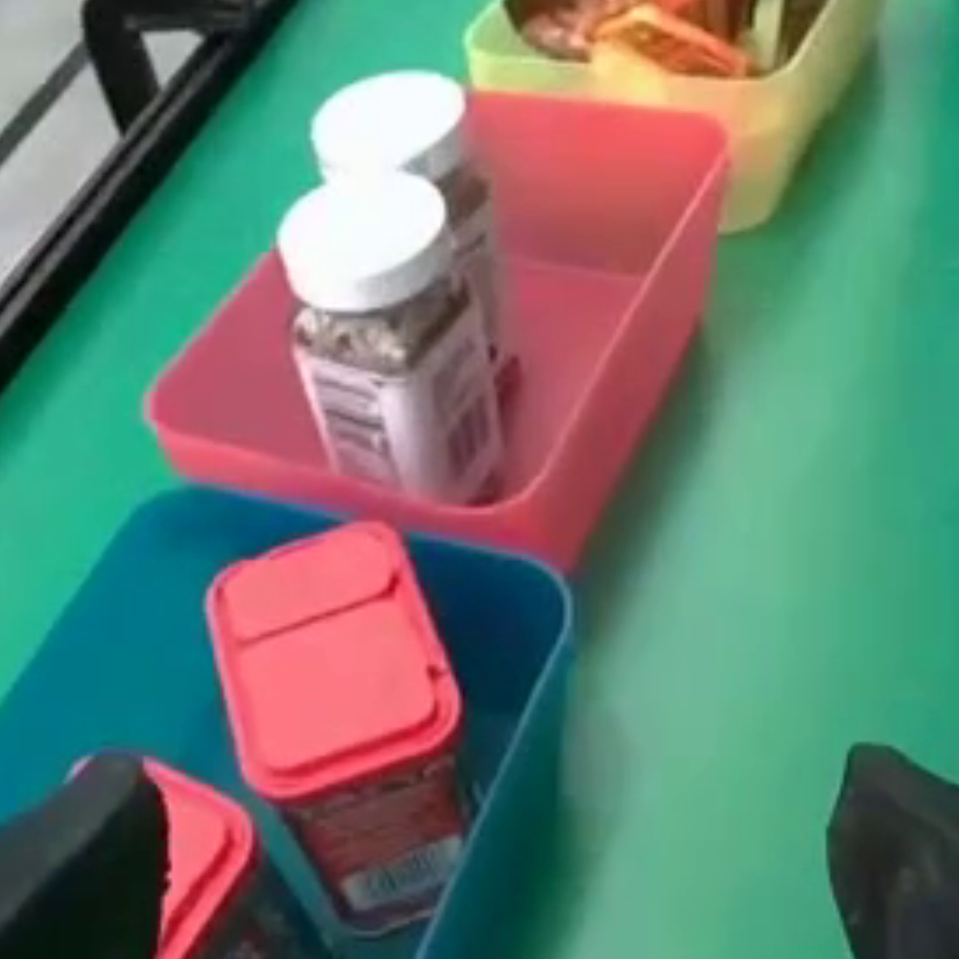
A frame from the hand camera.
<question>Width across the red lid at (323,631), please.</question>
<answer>Measured across, the red lid at (323,631) comes to 4.9 centimetres.</answer>
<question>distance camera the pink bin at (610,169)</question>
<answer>The pink bin at (610,169) lies at roughly 42.5 centimetres from the camera.</answer>
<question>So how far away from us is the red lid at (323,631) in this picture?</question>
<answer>The distance from the camera to the red lid at (323,631) comes out to 26.3 centimetres.</answer>
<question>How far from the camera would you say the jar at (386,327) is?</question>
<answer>Seen from the camera, the jar at (386,327) lies at a depth of 30.9 centimetres.</answer>
